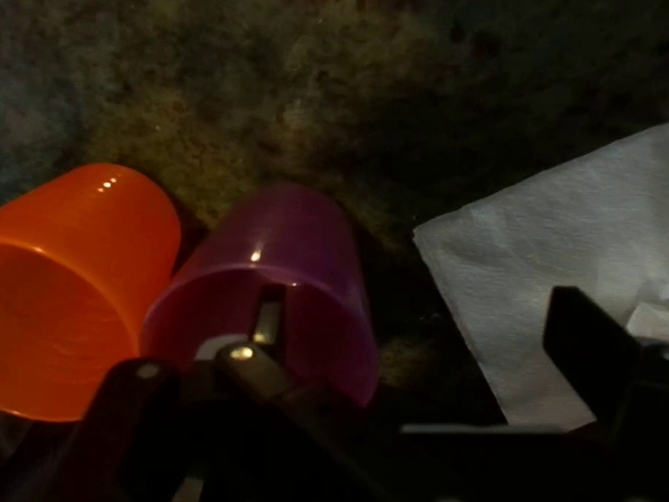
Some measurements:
[request] I'm trying to figure out if the purple cup at x=314, y=261 or the spot at x=639, y=89 is closer to the camera. Which?
[a] the spot at x=639, y=89
[b] the purple cup at x=314, y=261
[reply] [b]
[request] How far away from the viewer does the spot at x=141, y=74 sit?
[a] 208 millimetres
[b] 294 millimetres
[c] 147 millimetres
[d] 104 millimetres
[reply] [a]
[request] How far off is the orange cup at x=55, y=282 from whoever took this picture?
[a] 218 millimetres
[b] 429 millimetres
[reply] [a]
[request] depth of the napkin at x=537, y=268
[a] 495 millimetres
[b] 2052 millimetres
[c] 1008 millimetres
[d] 243 millimetres
[reply] [d]
[request] Compute the depth of the spot at x=194, y=208 in camera coordinates.
[a] 161 millimetres
[b] 237 millimetres
[reply] [b]
[request] Depth of the spot at x=347, y=171 from the viewer?
[a] 523 millimetres
[b] 226 millimetres
[c] 148 millimetres
[d] 344 millimetres
[reply] [b]
